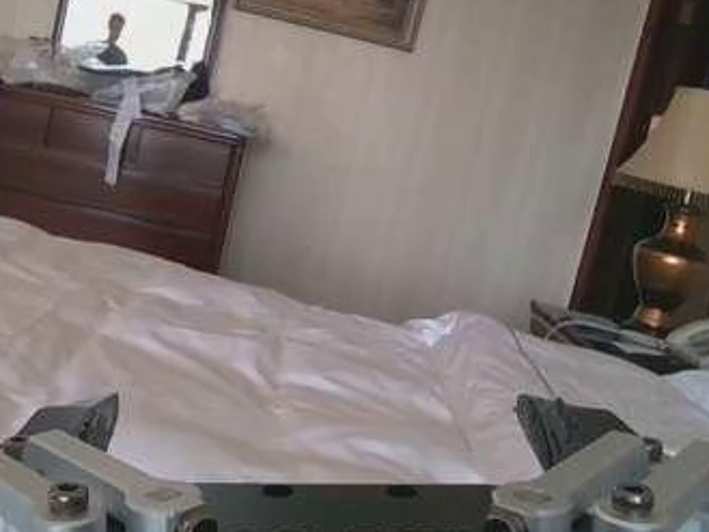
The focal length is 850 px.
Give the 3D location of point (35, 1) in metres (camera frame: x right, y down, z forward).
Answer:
(-1.401, -1.166, 3.538)

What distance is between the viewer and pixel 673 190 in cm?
246.3

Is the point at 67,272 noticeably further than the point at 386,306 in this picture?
No

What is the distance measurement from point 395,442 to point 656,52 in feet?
10.156

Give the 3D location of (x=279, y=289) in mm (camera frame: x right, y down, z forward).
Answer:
(-349, 105, 3852)

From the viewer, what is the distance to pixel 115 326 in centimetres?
129.8

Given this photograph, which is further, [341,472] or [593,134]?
[593,134]

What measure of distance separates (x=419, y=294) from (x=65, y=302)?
8.743 ft

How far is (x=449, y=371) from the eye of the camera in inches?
59.66

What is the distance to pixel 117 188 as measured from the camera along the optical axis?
3234 mm

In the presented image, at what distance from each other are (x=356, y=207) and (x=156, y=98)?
3.464 feet

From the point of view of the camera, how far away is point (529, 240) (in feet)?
12.784

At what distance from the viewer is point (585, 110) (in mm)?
3812

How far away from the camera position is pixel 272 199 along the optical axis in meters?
3.781

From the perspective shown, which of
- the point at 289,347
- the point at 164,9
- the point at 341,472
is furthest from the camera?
the point at 164,9

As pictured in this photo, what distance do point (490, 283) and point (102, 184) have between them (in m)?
1.786

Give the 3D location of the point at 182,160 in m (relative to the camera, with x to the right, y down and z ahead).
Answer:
(-0.675, -0.413, 3.237)

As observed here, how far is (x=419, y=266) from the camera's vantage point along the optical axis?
3885mm

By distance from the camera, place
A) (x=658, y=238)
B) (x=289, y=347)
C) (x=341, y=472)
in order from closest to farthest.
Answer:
1. (x=341, y=472)
2. (x=289, y=347)
3. (x=658, y=238)

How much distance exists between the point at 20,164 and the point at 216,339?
2.181 m

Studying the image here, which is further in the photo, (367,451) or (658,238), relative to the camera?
(658,238)

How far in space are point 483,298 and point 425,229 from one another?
0.417 m

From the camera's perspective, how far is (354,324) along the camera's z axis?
180.1 centimetres
